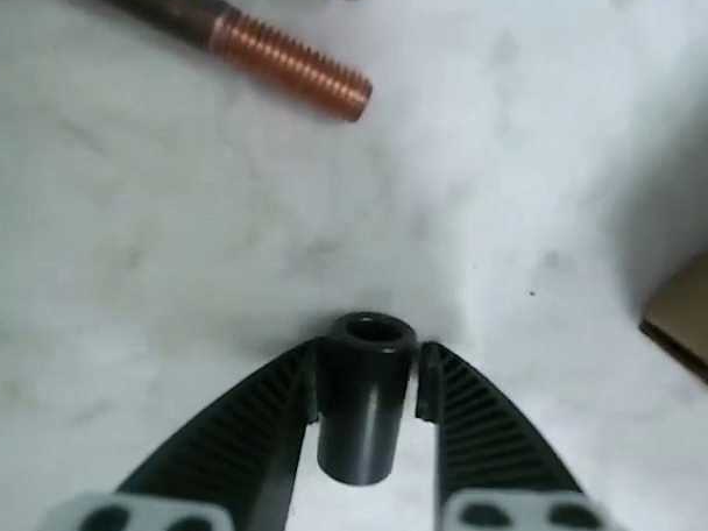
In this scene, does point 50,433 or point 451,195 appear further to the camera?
point 50,433

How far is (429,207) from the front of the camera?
0.12m

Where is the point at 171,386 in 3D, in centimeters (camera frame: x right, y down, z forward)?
(-4.8, 3.1, 13.9)

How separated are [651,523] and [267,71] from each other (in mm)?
163

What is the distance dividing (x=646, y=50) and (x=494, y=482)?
0.310ft

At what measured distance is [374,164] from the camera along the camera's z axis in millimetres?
120

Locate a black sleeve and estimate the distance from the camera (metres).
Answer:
(361, 423), 0.121 metres

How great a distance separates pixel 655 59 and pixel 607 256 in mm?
45

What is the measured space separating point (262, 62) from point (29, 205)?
6.4cm

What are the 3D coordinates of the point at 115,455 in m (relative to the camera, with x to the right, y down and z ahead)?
(-0.065, 0.052, 0.146)

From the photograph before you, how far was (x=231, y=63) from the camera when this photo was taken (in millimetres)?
111

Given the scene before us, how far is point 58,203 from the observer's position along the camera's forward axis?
0.403 feet

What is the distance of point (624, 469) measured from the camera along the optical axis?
0.15 metres

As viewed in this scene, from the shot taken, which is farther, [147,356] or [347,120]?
[147,356]

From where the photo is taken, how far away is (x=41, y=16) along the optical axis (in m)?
0.11

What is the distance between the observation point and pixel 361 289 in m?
0.13

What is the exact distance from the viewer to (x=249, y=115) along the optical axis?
117 millimetres
